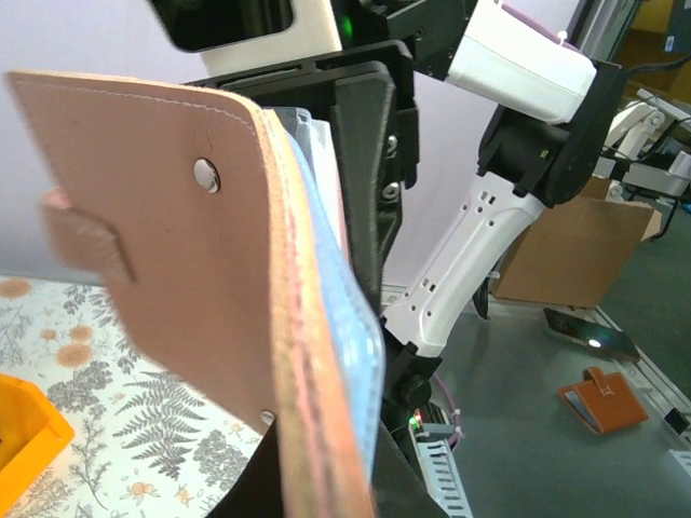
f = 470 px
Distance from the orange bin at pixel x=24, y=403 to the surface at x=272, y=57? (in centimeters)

44.9 cm

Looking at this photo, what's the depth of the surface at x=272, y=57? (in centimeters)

17.0 cm

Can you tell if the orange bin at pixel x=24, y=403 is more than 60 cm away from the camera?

No

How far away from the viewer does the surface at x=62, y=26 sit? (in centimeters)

57.5 cm

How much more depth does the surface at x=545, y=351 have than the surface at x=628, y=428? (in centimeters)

11.8 cm

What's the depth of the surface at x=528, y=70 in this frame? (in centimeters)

34.2 cm

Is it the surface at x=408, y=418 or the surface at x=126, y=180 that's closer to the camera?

The surface at x=126, y=180

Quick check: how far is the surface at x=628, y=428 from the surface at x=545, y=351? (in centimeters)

16.3 cm

